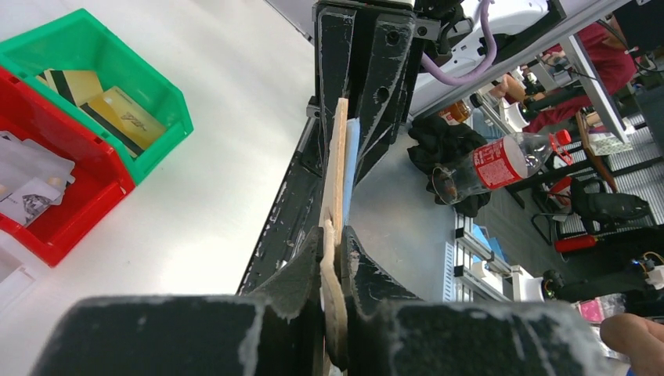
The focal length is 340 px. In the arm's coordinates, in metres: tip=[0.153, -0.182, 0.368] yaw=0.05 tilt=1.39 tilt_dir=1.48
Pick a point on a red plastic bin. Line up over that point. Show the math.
Red plastic bin: at (33, 119)
Going straight down, the gripper lands at: (152, 310)
Gap right in the picture ~ -0.166 m
Gap up in the picture ~ 0.180 m
Picture right, in the arm's axes = (cos(yaw), sin(yaw)) = (cos(0.05), sin(0.05)) = (0.999, 0.050)
Picture up, in the arm's axes = (-sin(yaw), cos(yaw)) = (-0.050, 0.999)
Move = gap right * picture right + gap up * picture up = -0.166 * (0.999, 0.050) + 0.180 * (-0.050, 0.999) = (-0.175, 0.172) m
New position = tip + move = (0.153, -0.182) + (-0.175, 0.172) = (-0.022, -0.010) m
Length of the move = sqrt((-0.175)**2 + 0.172**2) = 0.245 m
Lined up before moving (within 0.02 m)? 0.245 >= 0.02, so no
